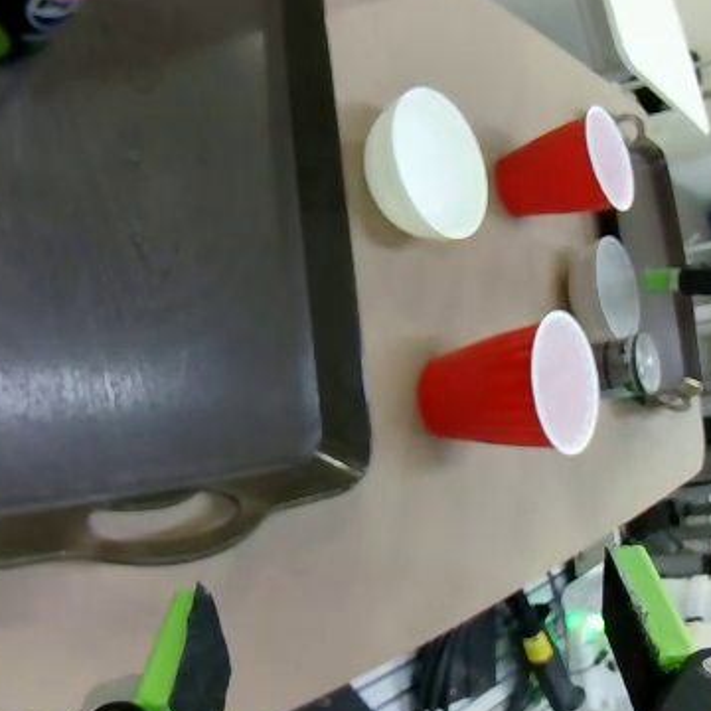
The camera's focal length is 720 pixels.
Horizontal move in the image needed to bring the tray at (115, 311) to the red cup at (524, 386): right.
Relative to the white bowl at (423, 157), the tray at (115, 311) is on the left in the image.
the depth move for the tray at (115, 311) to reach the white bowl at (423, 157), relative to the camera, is farther
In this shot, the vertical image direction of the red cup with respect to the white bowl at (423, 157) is down.
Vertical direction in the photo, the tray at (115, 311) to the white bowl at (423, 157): up.
